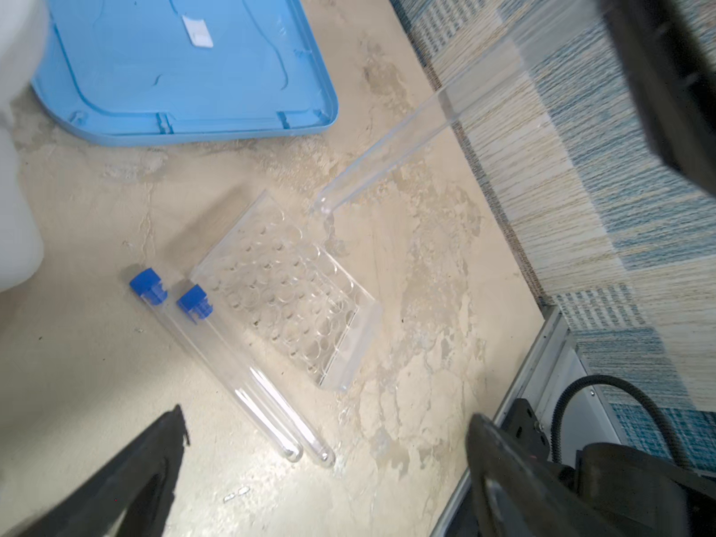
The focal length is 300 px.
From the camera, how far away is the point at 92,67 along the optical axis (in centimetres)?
18.6

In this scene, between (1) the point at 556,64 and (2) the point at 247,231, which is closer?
(2) the point at 247,231

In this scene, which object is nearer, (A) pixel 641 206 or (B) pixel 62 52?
(B) pixel 62 52

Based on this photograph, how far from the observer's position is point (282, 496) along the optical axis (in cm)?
20.9

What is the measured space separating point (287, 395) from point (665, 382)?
572 millimetres

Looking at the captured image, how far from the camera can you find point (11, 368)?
0.454 ft

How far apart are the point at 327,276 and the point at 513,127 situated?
40.4 cm

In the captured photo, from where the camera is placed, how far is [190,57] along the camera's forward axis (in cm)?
23.3

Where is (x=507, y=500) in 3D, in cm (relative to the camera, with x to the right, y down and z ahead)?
(3.9, 5.8, 8.7)

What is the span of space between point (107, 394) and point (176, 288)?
0.068m

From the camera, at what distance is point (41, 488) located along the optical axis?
0.450ft

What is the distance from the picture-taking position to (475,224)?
0.458 metres

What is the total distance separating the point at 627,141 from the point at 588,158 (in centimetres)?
4.0

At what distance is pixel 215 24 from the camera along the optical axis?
255mm

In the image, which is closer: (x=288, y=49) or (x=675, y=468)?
(x=675, y=468)

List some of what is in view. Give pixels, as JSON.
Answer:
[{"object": "flat clear plastic rack", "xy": [289, 298]}]

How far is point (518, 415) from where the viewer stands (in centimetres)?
39.0

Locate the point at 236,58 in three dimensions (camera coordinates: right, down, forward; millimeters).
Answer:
(-113, -181, 261)
